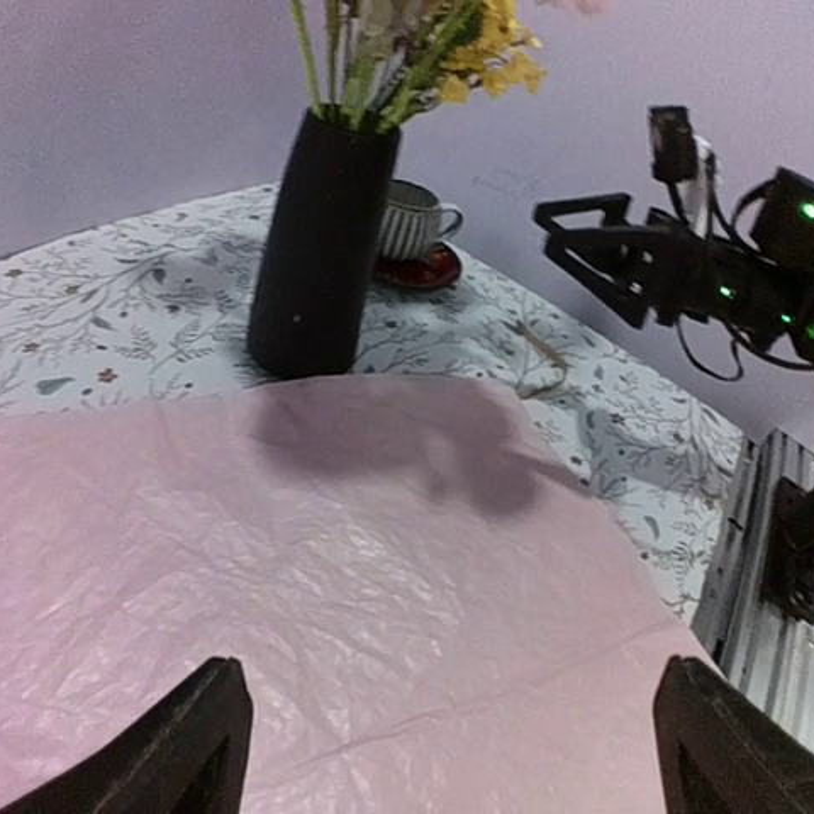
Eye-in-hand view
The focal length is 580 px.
In the camera view, which way is the red saucer located at (440, 270) from the vase: left or right? Answer: right
If the red saucer located at (440, 270) had to go to where the cup located at (412, 228) is, what would the move be in the camera's left/right, up/down and forward/back directions? In cm, please. No need to be exact. Answer: 3 left, then 4 up, then 5 back
Is the vase narrow enough to fit between fingers with a 6 centimeters opening? Answer: Nope
Compared with the cup, is the vase farther from the camera or closer to it? Answer: closer
